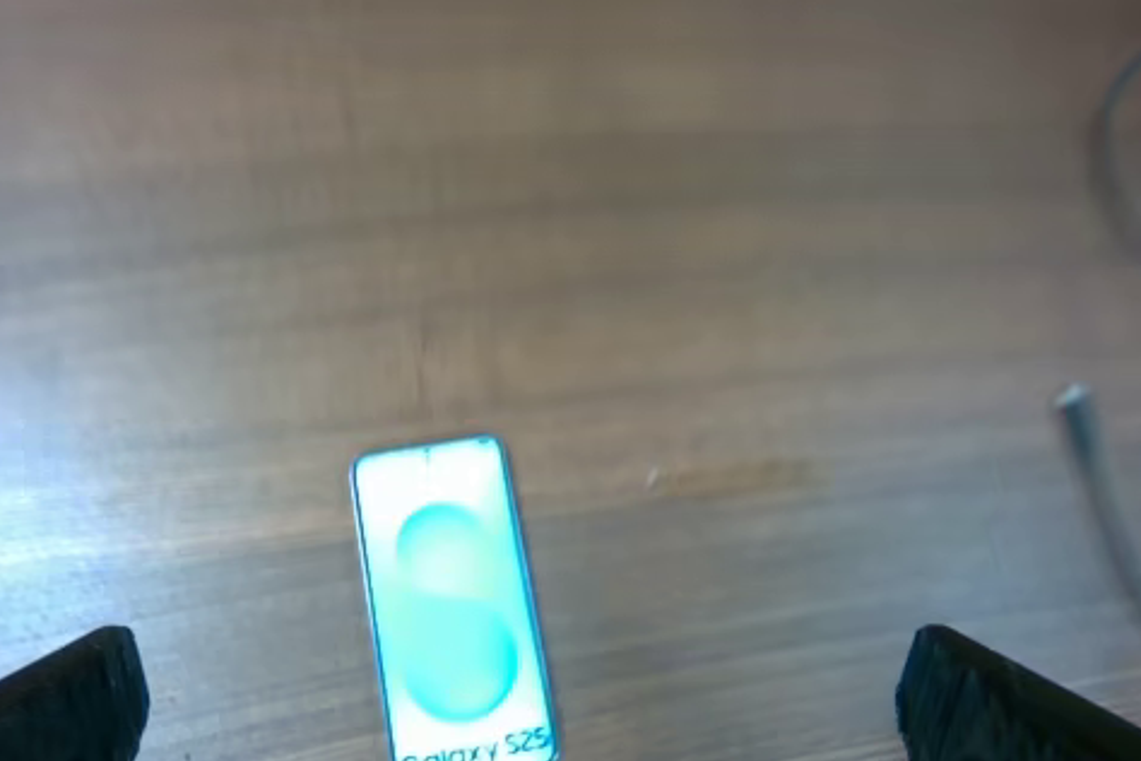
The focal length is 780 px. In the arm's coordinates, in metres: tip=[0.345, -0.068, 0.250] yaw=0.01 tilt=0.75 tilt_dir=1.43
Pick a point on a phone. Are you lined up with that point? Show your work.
Phone: at (439, 533)
Where the gripper would land if lowered straight down: (440, 634)
Gap right in the picture ≈ -0.004 m
Gap up in the picture ≈ 0.044 m
Picture right, in the arm's axes = (cos(yaw), sin(yaw)) = (cos(0.01), sin(0.01)) = (1.000, 0.010)
Picture up, in the arm's axes = (-sin(yaw), cos(yaw)) = (-0.010, 1.000)
Move = gap right × picture right + gap up × picture up = -0.004 × (1.000, 0.010) + 0.044 × (-0.010, 1.000) = (-0.004, 0.044) m
Target = tip + move = (0.345, -0.068) + (-0.004, 0.044) = (0.341, -0.024) m
Length of the move = √((-0.004)² + 0.044²) = 0.044 m
Lined up (within 0.02 m)? 0.044 ≥ 0.02, so no
